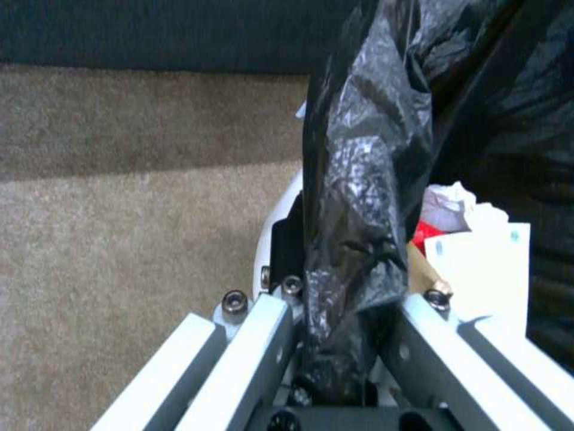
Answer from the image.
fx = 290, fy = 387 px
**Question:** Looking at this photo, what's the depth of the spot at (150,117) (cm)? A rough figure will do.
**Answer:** around 44 cm

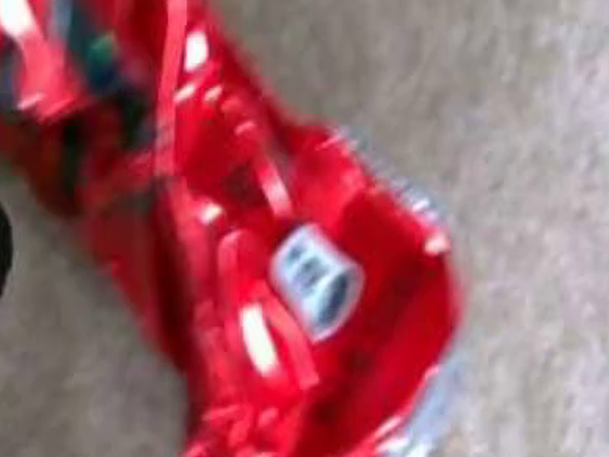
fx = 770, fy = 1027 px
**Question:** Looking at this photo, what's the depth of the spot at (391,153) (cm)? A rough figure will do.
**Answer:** around 20 cm

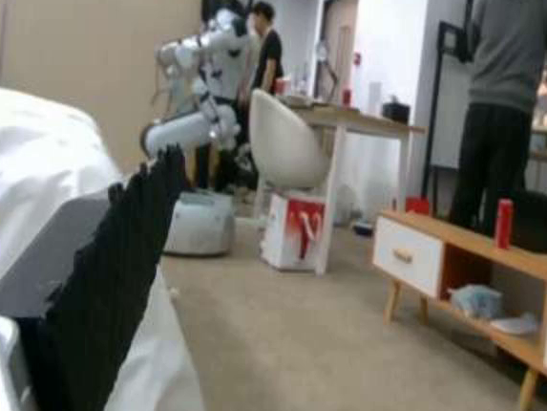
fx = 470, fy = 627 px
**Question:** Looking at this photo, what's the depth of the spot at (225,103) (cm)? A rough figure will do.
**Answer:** around 262 cm

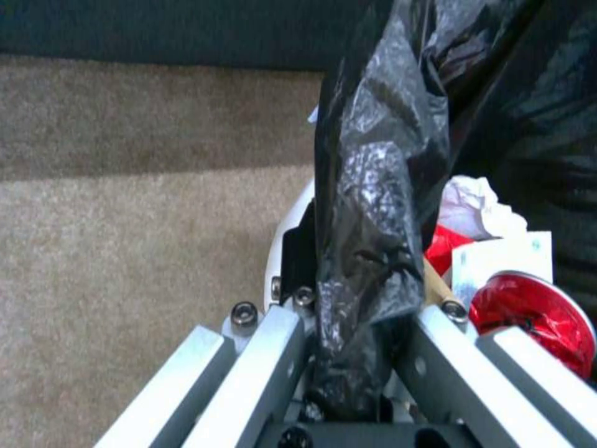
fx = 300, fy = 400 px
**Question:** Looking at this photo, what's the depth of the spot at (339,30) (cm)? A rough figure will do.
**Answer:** around 26 cm

